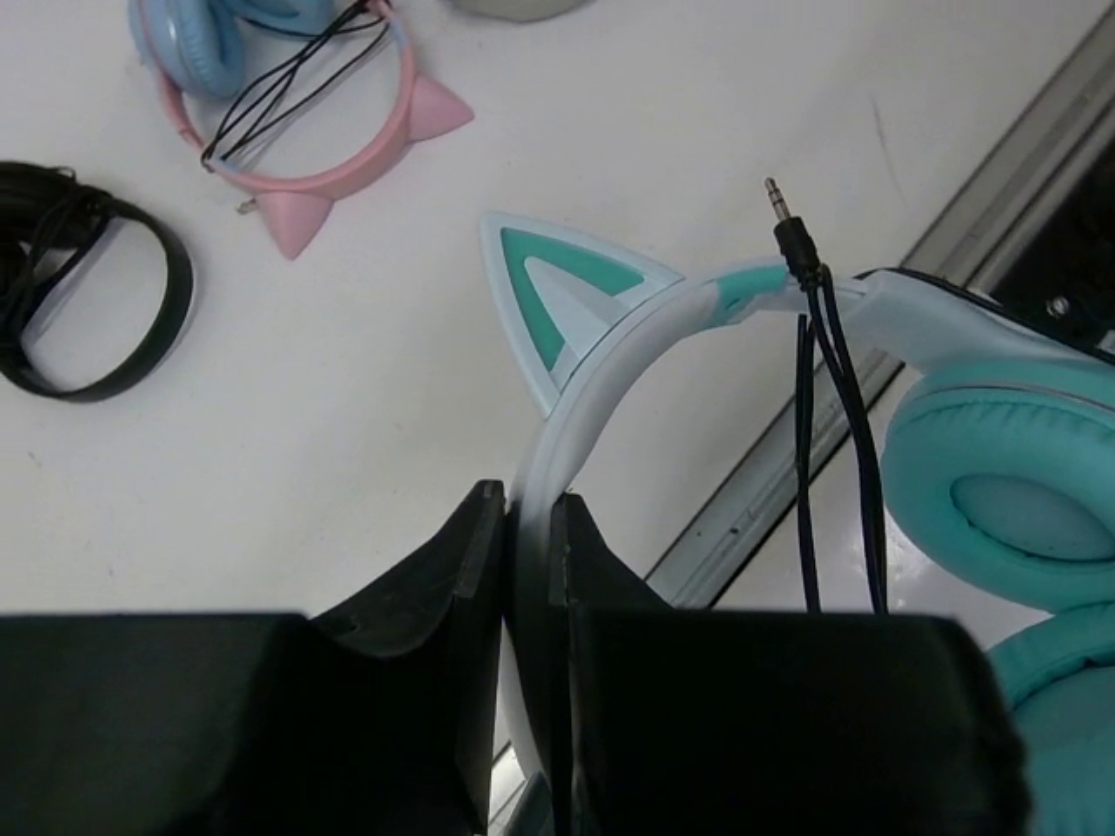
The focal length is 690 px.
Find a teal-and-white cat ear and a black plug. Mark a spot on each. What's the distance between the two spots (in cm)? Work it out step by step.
Teal-and-white cat ear: pixel (563, 283), depth ≈ 15.8 cm
Black plug: pixel (795, 242), depth ≈ 17.8 cm
Difference in the image plane ≈ 6.2 cm
Depth difference = 17.8 − 15.8 = 2.0 cm
Distance = √(difference in the image plane² + depth difference²) = √(6.2² + 2.0²) = 6.5 cm
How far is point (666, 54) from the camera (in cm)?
49.9
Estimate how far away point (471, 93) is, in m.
0.51
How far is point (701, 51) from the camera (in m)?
0.50
